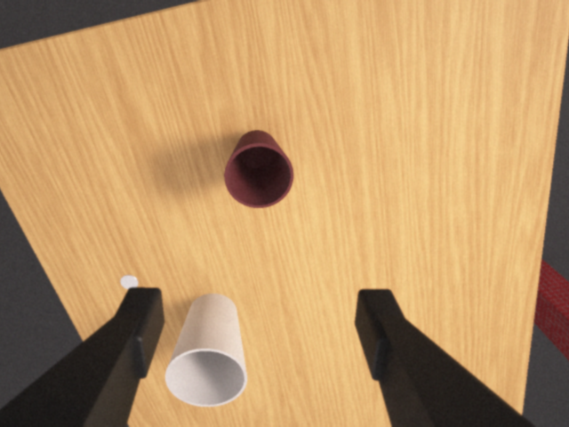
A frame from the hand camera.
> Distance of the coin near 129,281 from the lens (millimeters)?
Approximately 511 mm.
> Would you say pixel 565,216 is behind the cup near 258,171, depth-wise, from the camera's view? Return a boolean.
True
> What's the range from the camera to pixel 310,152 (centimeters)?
About 45.7 cm.
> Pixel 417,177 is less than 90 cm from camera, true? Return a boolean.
True
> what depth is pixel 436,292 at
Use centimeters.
Roughly 56.2 cm from the viewpoint.
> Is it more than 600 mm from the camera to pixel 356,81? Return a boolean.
False
